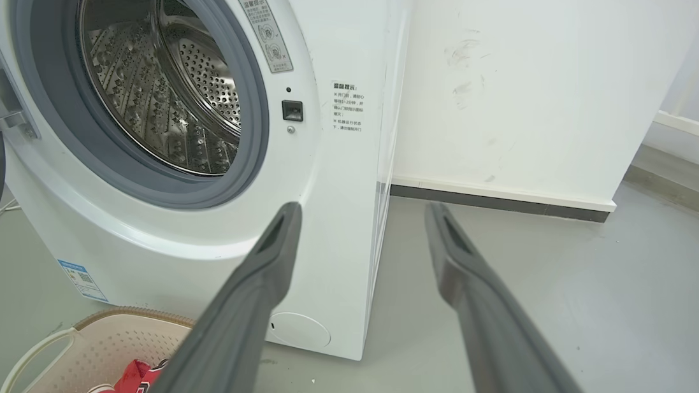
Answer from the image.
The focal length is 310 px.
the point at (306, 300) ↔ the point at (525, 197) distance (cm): 78
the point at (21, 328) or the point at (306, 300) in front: point at (306, 300)
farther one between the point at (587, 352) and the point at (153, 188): point at (587, 352)
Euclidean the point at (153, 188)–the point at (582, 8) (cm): 96
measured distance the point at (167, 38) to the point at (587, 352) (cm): 116
